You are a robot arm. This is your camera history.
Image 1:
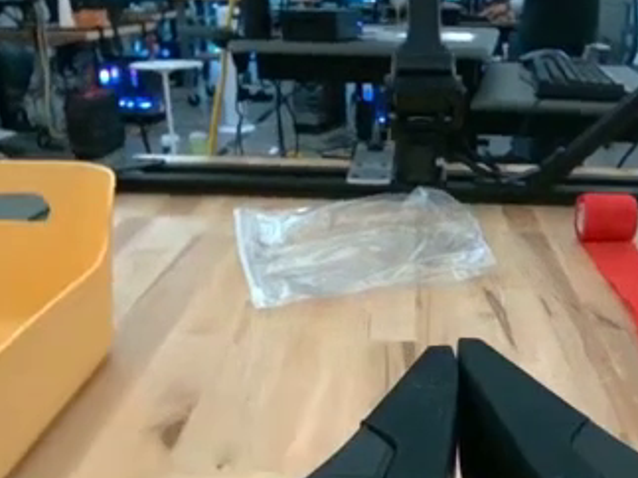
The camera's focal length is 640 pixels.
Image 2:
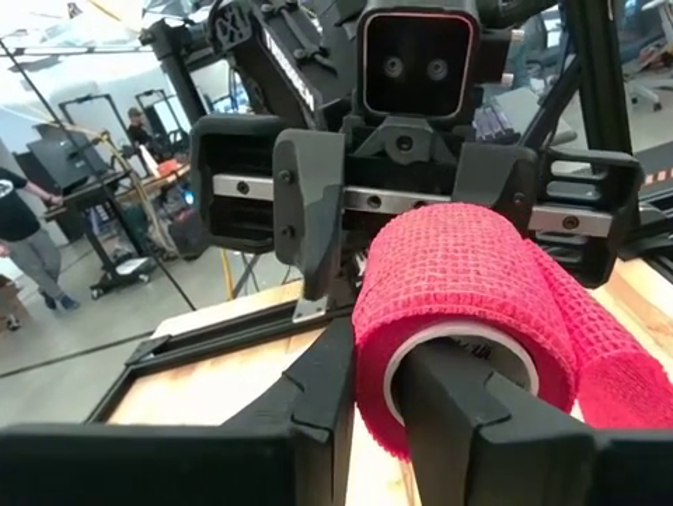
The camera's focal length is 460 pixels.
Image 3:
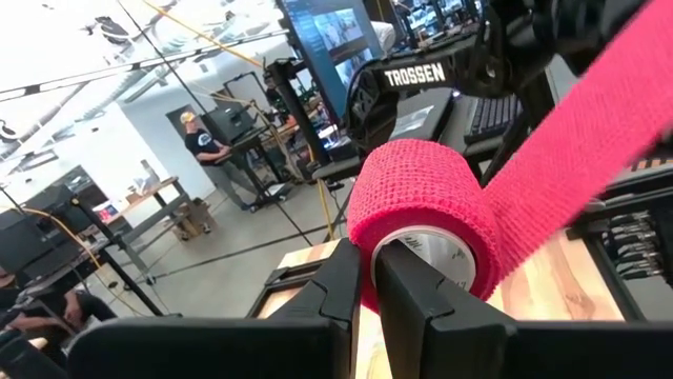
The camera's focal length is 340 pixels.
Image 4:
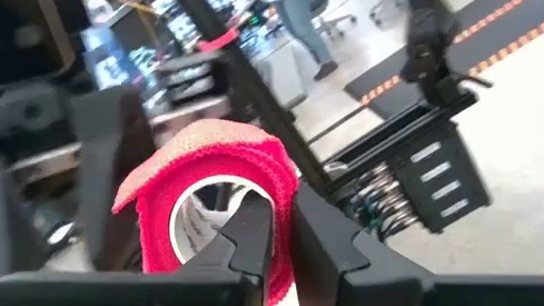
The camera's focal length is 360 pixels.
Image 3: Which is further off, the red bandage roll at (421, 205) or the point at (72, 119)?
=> the point at (72, 119)
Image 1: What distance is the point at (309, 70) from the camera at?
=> ~120 cm
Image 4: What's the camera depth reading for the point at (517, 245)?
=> ~130 cm
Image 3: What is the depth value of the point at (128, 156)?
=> ~486 cm
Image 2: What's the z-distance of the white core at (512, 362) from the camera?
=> ~9 cm
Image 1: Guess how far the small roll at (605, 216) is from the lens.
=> ~62 cm
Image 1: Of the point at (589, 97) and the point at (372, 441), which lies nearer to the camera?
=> the point at (372, 441)
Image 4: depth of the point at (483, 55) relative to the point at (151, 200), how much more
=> ~226 cm
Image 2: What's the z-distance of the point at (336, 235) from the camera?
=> ~15 cm
